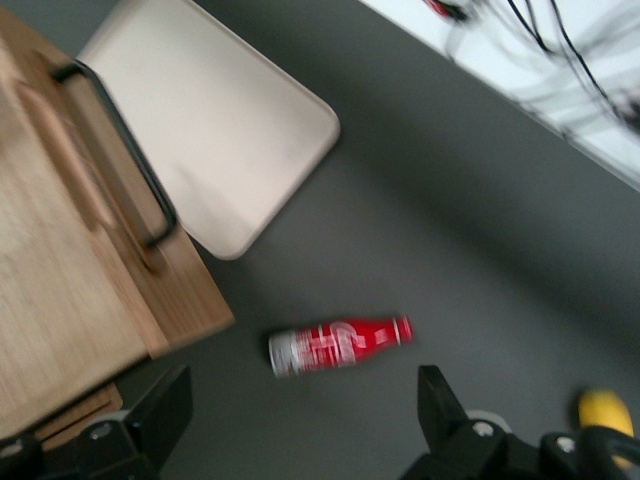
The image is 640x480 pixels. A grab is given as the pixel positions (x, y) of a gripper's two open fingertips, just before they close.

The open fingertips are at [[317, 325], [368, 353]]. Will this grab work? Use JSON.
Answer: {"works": false, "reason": "finger_hits_object"}

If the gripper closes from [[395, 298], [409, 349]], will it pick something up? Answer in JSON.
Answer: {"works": false, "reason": "off_balance"}

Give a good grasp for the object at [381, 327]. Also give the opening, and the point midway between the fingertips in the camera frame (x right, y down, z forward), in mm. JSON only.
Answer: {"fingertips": [[331, 314], [345, 366]], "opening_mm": 72, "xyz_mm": [19, 135, 521]}

